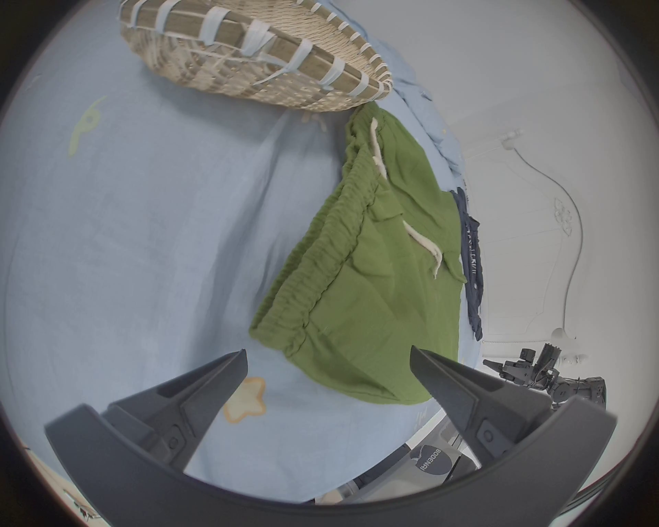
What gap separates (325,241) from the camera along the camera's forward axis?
0.104m

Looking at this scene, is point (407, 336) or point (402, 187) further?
point (402, 187)

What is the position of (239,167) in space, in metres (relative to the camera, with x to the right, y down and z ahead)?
(-0.063, -0.067, 0.107)

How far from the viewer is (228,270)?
9.7 centimetres

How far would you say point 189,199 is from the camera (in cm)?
8.5

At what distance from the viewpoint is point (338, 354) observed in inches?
4.60

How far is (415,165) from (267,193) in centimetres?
19.9

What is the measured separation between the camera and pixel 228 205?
101 mm

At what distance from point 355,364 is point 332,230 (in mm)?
98

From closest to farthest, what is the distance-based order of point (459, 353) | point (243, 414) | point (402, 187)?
point (243, 414) < point (402, 187) < point (459, 353)

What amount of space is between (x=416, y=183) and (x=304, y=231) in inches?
7.56

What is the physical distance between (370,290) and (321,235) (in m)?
0.053

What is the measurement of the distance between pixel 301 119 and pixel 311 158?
0.157 feet

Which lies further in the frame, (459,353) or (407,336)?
(459,353)

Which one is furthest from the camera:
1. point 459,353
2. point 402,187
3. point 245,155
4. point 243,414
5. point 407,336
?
point 459,353

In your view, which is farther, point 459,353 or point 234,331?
point 459,353

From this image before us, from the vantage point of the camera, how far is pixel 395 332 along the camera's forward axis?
131 millimetres

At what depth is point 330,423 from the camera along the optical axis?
12.1 cm

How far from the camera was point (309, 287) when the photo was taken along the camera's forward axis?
0.332 feet

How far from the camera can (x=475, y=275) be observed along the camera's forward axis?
24.86 inches

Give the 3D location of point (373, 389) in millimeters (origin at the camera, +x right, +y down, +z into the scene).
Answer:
(38, 108, 130)

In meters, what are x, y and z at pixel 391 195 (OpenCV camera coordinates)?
(0.053, -0.059, 0.144)

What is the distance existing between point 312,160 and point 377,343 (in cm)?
16.7
